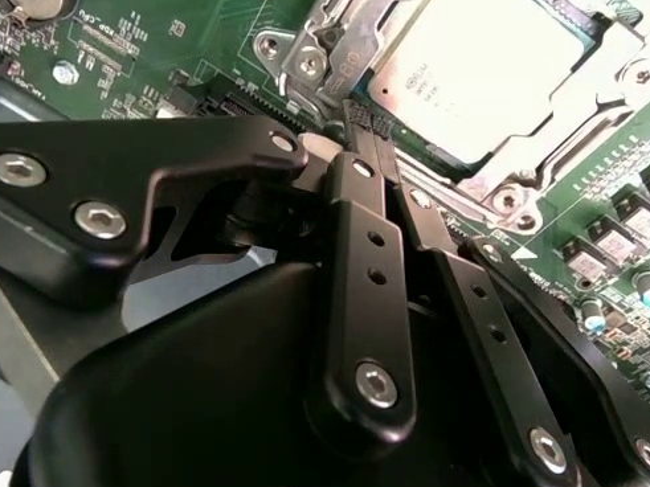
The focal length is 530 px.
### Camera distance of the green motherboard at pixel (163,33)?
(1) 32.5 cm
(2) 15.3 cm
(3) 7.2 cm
2

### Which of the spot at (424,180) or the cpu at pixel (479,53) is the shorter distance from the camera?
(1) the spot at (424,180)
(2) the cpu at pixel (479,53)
2

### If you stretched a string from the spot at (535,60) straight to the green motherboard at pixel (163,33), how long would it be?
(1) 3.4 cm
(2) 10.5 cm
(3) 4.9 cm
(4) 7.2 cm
2

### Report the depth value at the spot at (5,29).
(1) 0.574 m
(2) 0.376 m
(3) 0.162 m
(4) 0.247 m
3

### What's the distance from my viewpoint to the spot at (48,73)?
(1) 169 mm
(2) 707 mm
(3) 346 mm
1

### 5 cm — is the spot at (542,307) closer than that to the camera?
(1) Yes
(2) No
2

